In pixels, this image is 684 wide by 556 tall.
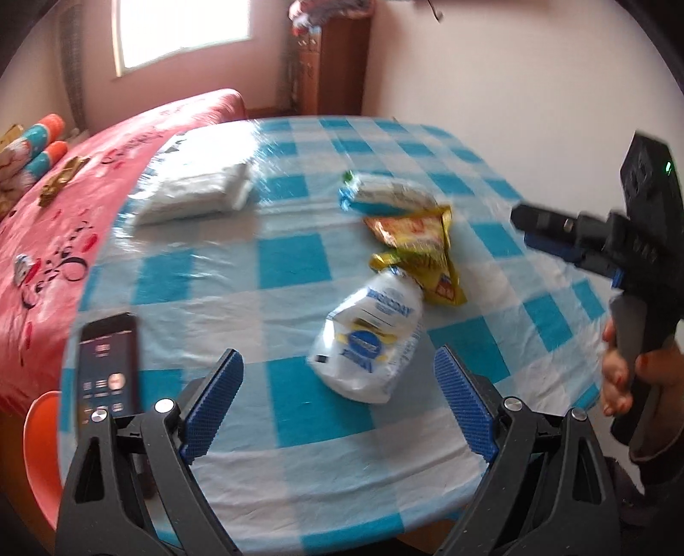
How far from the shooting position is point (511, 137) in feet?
1.760

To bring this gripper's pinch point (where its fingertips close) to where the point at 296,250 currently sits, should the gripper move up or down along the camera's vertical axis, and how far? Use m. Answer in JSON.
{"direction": "up", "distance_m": 0.058}

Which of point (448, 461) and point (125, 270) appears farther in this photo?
point (125, 270)

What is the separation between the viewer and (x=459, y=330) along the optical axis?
0.180 metres

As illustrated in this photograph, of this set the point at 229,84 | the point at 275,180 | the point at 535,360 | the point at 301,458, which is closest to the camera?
the point at 301,458

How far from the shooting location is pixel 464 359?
16.5 cm

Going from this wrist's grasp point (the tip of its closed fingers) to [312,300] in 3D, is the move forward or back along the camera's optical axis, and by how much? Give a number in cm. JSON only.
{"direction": "forward", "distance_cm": 5.6}

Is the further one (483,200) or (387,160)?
(387,160)

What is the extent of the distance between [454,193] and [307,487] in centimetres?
34.3

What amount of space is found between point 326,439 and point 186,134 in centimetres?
52.8

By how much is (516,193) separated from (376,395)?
407 mm

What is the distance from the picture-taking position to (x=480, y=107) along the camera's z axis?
23.72 inches

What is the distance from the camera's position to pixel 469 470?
114mm

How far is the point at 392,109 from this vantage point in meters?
1.131

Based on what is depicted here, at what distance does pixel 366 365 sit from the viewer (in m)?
0.138

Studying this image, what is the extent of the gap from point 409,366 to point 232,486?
133 mm

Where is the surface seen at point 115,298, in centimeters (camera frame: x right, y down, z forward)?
(-19.2, 1.7, 16.5)

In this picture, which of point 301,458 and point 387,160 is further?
point 387,160

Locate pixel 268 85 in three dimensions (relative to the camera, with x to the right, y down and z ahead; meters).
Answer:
(-0.684, -1.912, 2.000)

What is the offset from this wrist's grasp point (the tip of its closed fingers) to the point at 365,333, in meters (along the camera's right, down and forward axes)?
(0.017, -0.002, 0.026)

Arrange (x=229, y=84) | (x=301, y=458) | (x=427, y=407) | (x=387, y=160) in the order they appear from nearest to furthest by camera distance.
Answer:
(x=301, y=458) < (x=427, y=407) < (x=387, y=160) < (x=229, y=84)

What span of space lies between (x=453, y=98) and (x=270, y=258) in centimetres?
92.3

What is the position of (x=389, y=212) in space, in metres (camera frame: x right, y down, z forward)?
(0.050, -0.064, 0.243)

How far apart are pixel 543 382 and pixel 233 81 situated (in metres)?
2.882

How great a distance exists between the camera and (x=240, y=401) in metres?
0.136

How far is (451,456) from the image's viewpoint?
0.397 feet

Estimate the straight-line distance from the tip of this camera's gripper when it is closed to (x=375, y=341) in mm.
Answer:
32
